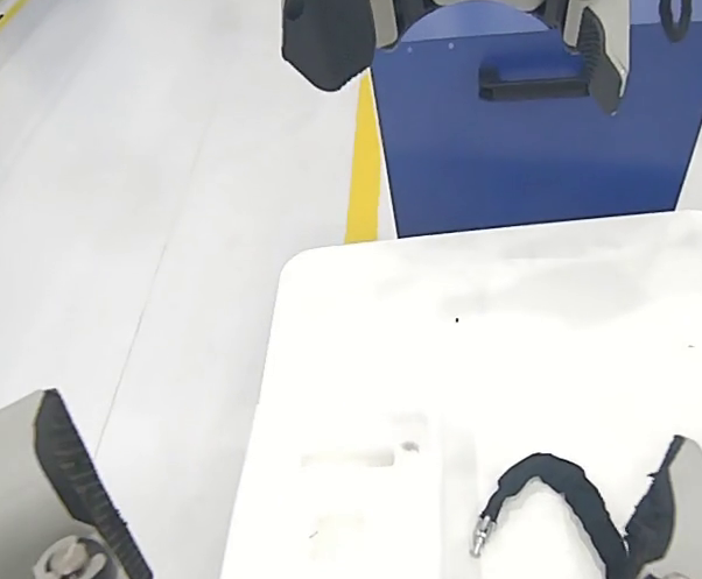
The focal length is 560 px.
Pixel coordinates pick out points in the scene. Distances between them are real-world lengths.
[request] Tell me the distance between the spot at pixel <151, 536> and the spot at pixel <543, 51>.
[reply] It's about 1.19 m.
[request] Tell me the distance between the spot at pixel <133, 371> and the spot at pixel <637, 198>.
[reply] It's about 1.33 m.
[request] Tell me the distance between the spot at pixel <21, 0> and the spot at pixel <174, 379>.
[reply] It's about 3.85 m.
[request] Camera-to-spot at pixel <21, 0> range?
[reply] The spot at pixel <21, 0> sits about 4.19 m away.
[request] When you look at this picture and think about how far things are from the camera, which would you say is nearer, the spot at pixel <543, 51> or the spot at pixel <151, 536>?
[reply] The spot at pixel <543, 51> is closer.
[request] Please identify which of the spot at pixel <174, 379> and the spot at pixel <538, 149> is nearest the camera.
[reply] It's the spot at pixel <538, 149>.
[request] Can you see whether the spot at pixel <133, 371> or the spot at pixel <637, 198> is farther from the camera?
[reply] The spot at pixel <133, 371> sits farther back.
